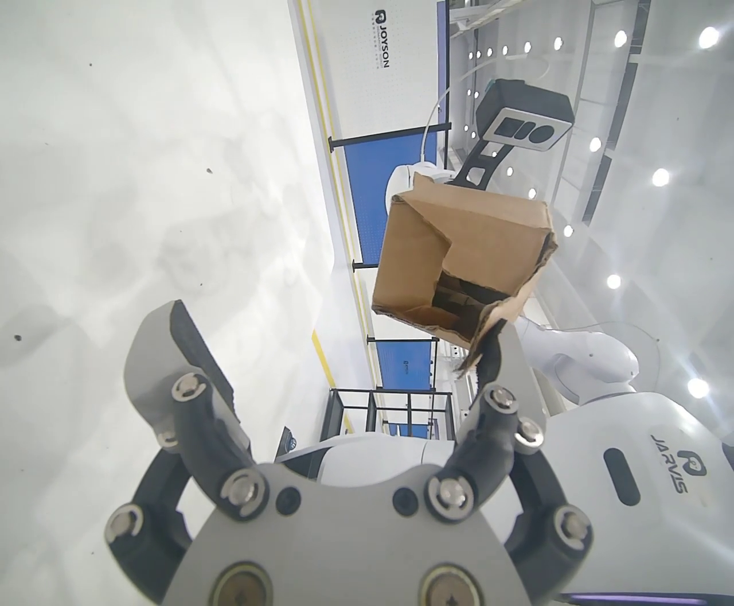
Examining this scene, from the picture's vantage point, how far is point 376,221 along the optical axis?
3252 mm

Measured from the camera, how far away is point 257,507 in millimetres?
54

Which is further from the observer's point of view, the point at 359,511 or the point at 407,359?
the point at 407,359

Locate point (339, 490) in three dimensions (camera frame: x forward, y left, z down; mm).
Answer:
(59, 2, 40)

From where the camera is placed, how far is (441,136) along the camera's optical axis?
8.686ft

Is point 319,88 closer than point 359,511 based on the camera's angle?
No

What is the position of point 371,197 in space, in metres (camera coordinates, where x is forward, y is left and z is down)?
(3.049, -0.228, -1.233)

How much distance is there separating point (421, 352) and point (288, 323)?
382.7cm

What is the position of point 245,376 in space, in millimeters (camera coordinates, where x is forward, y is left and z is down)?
(304, 118, 77)

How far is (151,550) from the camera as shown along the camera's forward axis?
2.18 inches

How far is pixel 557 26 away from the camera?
4009 mm

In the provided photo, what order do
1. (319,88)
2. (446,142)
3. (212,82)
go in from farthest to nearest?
(446,142) → (319,88) → (212,82)

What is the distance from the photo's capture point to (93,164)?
0.482 ft

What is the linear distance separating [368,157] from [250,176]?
2.851m

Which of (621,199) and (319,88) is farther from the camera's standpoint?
(621,199)

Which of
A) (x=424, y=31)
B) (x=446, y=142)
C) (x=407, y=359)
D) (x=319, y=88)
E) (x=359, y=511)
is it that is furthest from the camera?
(x=407, y=359)

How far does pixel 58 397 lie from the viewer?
0.128m

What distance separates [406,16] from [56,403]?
310.8 cm

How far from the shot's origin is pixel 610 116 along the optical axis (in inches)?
141.43

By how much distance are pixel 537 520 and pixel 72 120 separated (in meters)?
0.260

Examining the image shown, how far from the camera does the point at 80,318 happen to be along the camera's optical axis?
142 millimetres

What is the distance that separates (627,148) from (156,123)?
5676mm

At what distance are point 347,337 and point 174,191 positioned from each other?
3151 mm
